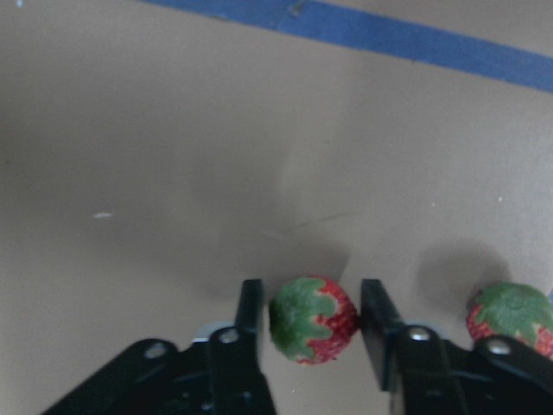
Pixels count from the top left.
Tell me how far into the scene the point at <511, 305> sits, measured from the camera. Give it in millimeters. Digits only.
152
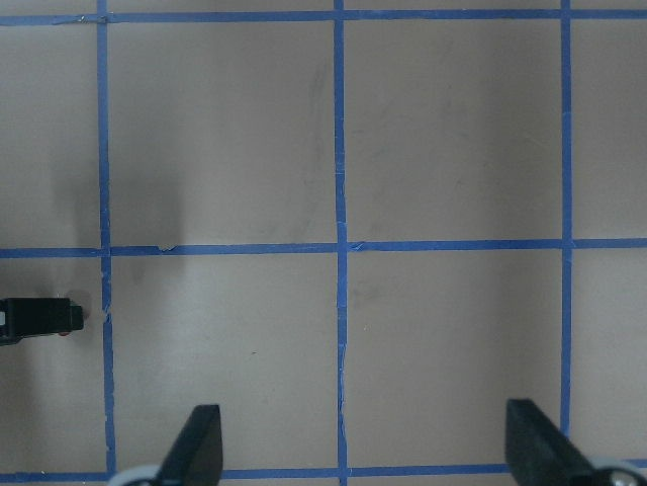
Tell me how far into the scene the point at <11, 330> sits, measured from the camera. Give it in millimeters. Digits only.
356
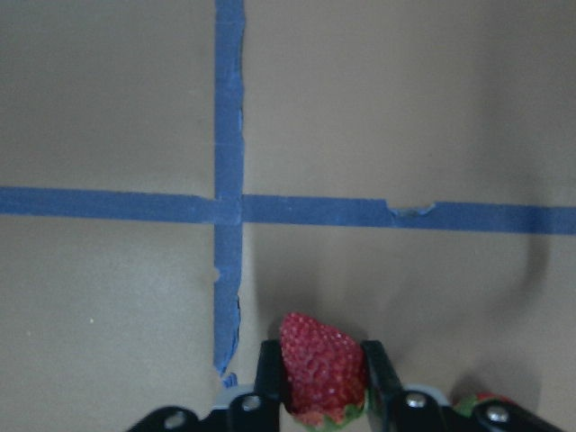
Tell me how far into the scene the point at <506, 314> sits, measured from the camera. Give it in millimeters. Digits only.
151
